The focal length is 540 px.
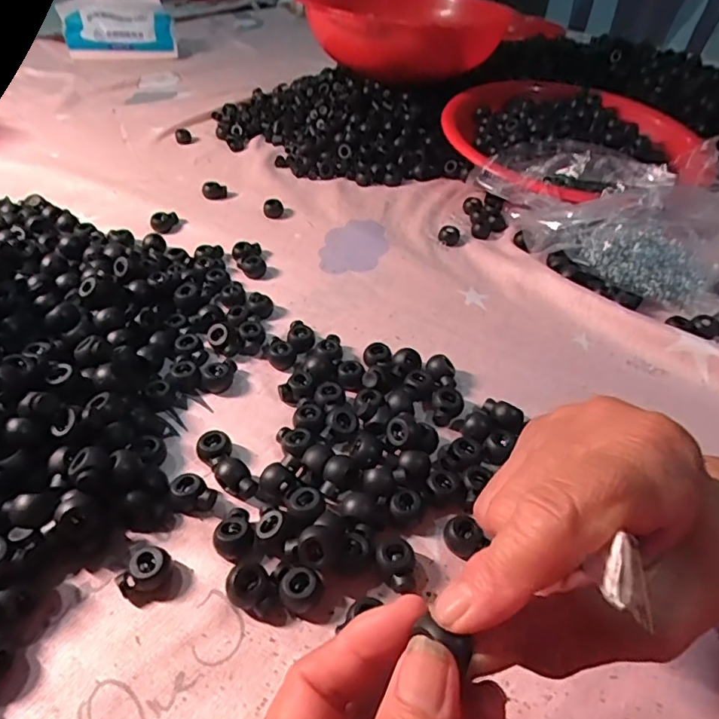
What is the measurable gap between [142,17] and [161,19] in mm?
28

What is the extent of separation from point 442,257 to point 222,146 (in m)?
0.296

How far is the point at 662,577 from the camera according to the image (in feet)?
0.555

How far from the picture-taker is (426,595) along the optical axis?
239mm

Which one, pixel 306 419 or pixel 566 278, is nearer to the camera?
pixel 306 419

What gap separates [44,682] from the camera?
0.661 ft

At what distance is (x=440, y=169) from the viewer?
545 millimetres

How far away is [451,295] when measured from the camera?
0.396m

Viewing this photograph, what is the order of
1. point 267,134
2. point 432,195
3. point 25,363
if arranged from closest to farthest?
1. point 25,363
2. point 432,195
3. point 267,134

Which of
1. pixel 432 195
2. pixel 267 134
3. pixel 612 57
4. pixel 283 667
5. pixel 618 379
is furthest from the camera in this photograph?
pixel 612 57

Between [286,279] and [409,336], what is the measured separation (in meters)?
0.107

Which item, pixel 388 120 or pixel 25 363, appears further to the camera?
pixel 388 120

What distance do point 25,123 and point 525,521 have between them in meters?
0.669

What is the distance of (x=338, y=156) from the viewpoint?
0.541 m

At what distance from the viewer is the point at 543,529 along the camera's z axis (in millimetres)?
152

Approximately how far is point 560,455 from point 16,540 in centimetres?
21.7

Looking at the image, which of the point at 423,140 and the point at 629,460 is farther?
the point at 423,140

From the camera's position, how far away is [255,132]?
596 millimetres

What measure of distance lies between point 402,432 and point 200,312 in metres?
0.161

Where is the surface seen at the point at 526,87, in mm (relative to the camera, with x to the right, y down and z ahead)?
(185, -303, 596)

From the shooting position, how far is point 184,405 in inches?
12.05

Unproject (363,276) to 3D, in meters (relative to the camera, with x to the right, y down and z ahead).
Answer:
(0.003, -0.063, 0.409)

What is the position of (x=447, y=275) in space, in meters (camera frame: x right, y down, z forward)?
(0.068, -0.066, 0.418)
